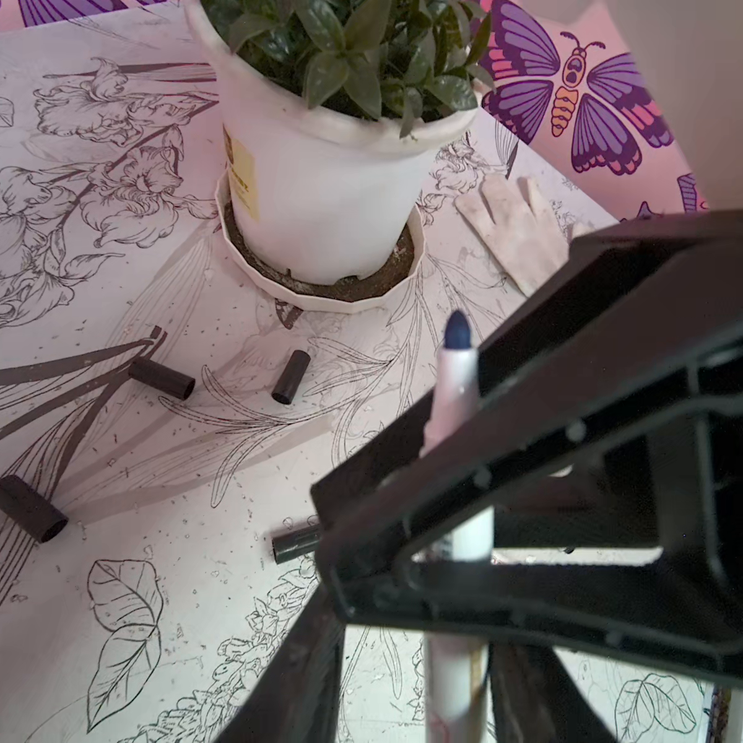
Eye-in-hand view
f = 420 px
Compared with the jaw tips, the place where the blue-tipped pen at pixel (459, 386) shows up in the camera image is higher.
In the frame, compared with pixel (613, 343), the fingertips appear lower.
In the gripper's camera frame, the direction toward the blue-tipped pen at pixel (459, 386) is up.
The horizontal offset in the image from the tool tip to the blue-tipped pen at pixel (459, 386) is 0.01 m to the right.
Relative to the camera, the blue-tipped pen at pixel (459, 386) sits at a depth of 0.08 m.
